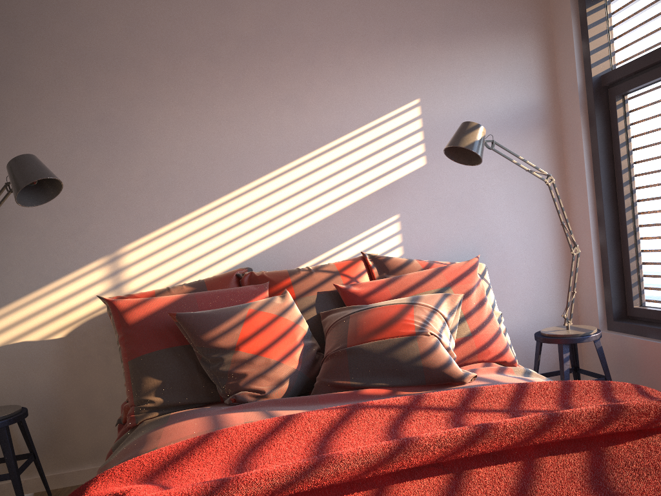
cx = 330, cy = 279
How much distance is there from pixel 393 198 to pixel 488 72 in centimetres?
94

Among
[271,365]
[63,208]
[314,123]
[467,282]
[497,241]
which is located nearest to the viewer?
[271,365]

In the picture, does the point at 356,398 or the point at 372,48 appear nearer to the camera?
the point at 356,398

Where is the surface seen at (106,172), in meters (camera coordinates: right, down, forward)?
(-1.17, -0.56, 2.98)

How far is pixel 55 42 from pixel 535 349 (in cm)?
315

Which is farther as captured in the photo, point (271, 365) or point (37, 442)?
point (37, 442)

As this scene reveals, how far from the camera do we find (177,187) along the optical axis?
3.05 m

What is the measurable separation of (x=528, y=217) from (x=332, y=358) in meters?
1.78

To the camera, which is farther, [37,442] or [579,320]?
[579,320]

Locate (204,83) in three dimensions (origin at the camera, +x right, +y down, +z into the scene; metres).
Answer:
(-0.67, -1.05, 3.05)

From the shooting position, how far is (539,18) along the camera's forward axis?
3.40 m

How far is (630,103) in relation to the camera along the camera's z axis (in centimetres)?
310

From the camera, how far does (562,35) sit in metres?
3.33

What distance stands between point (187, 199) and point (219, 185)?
0.19m

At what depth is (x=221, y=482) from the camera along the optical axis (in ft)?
3.84

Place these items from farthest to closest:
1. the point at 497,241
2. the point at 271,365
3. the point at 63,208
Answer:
the point at 497,241, the point at 63,208, the point at 271,365

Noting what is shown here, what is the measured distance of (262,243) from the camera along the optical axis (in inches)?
124

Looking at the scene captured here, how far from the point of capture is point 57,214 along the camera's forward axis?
2.94 m

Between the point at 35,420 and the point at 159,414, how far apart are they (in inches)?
43.5

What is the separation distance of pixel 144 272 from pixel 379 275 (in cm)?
124

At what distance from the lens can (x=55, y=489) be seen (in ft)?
9.73

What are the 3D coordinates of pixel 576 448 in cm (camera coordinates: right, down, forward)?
(58, 40, 135)

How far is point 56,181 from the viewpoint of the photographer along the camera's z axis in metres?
2.42
